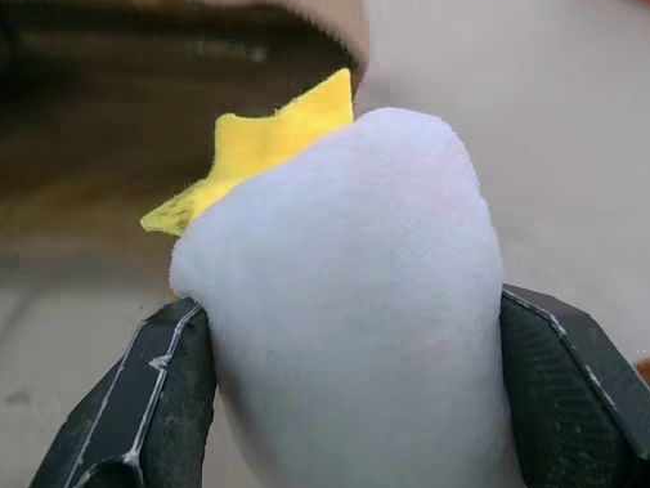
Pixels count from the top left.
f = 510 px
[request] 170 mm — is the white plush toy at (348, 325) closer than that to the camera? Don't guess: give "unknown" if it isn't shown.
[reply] yes
